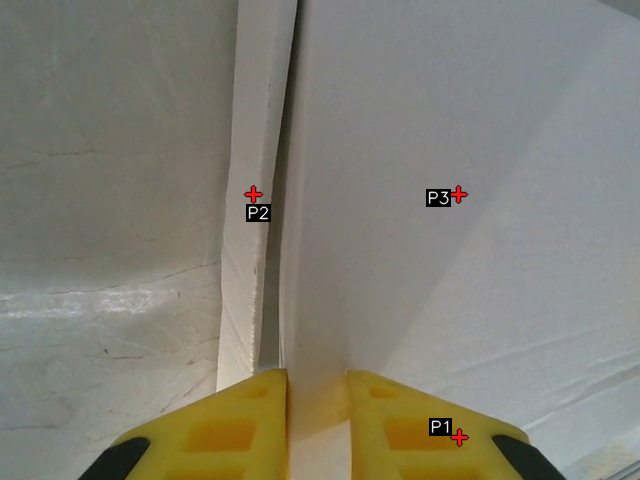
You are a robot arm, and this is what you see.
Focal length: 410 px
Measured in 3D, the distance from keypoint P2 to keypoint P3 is 7.0 cm.
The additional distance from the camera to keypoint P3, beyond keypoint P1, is 6.9 cm.
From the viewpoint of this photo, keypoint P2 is 9.8 cm away.
